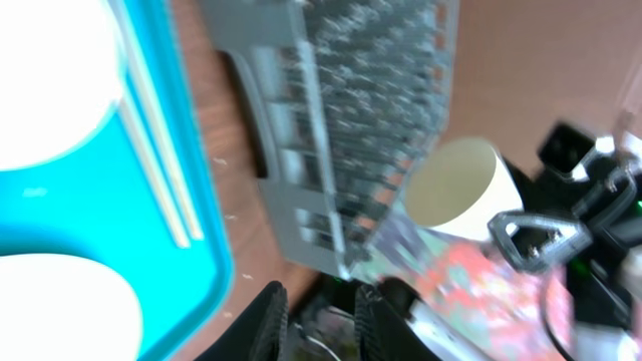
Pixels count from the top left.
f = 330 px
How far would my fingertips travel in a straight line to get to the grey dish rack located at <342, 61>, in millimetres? 411 millimeters.
